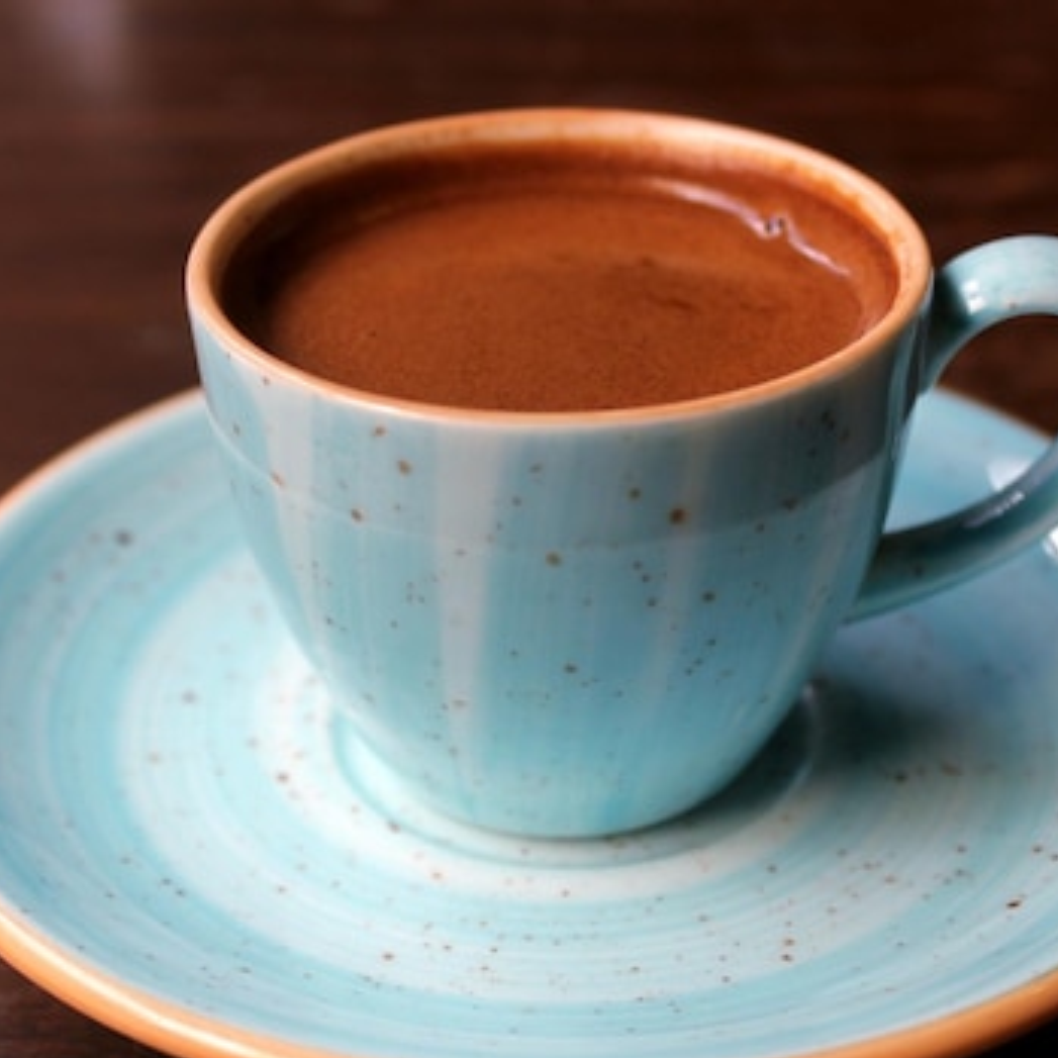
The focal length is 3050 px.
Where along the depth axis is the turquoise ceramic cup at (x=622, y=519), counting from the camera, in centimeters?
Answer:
23.8cm
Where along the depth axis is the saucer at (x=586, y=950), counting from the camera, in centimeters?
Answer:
25.2cm
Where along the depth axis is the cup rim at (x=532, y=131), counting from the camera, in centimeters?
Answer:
28.6cm
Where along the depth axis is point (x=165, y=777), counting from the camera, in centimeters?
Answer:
27.3cm
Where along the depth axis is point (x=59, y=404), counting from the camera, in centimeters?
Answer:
35.1cm
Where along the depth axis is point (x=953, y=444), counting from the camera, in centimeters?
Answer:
31.0cm
